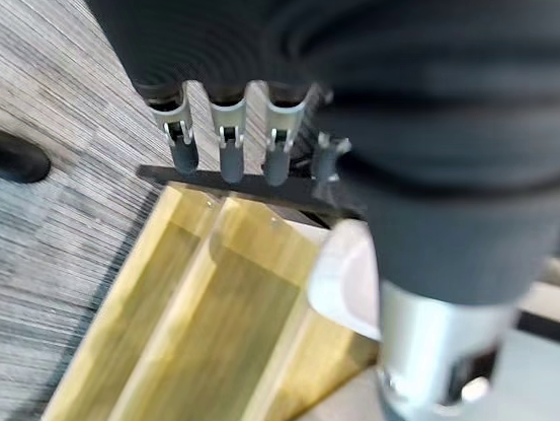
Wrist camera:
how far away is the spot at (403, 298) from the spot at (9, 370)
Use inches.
25.6 inches
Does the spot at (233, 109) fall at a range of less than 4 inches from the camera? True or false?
false
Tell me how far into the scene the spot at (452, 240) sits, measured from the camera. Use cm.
5.7 centimeters
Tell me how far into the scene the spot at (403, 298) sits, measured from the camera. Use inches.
3.0 inches
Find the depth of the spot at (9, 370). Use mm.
479 millimeters
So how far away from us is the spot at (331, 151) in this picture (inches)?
4.6 inches
